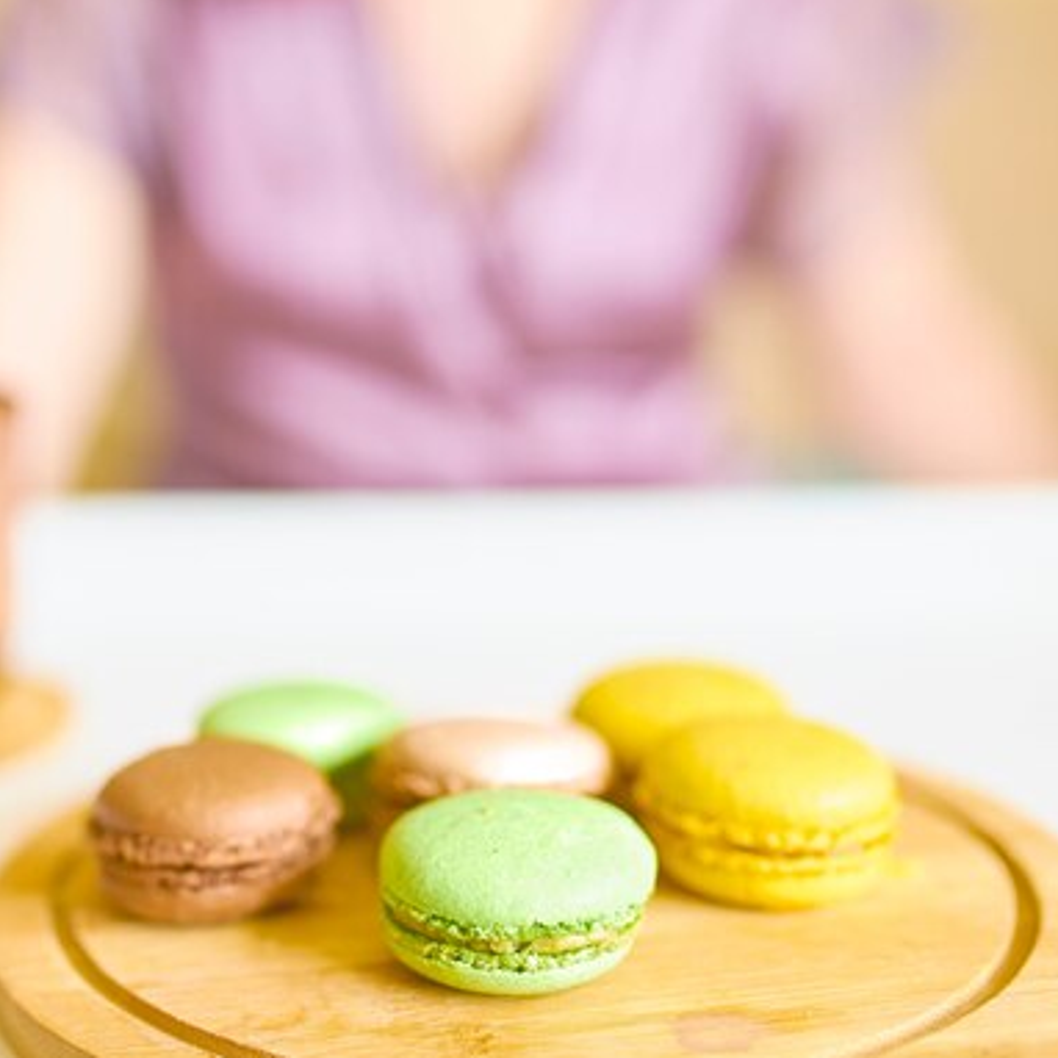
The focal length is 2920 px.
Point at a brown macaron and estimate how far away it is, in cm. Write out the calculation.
Position in the image: (211, 832)
Edges: (95, 851), (339, 810)
Span in the image = √((339 - 95)² + (851 - 810)²) = 247 px
Actual span ≈ 4.5 cm
Depth = focal length × actual span / span in the image = 2920 × 4.5 / 247 = 53.2 cm
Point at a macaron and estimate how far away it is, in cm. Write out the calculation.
Position in the image: (513, 890)
Edges: (383, 895), (652, 882)
Span in the image = √((652 - 383)² + (895 - 882)²) = 269 px
Actual span ≈ 4.7 cm
Depth = focal length × actual span / span in the image = 2920 × 4.7 / 269 = 51.0 cm
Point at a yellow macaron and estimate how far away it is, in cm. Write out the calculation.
Position in the image: (768, 812)
Edges: (635, 793), (895, 826)
Span in the image = √((895 - 635)² + (826 - 793)²) = 262 px
Actual span ≈ 4.9 cm
Depth = focal length × actual span / span in the image = 2920 × 4.9 / 262 = 54.6 cm
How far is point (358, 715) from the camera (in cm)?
59.2
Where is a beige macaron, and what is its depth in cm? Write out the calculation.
Position in the image: (486, 760)
Edges: (372, 771), (607, 749)
Span in the image = √((607 - 372)² + (771 - 749)²) = 236 px
Actual span ≈ 4.5 cm
Depth = focal length × actual span / span in the image = 2920 × 4.5 / 236 = 55.7 cm
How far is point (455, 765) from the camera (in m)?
0.56
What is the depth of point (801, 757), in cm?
54.9
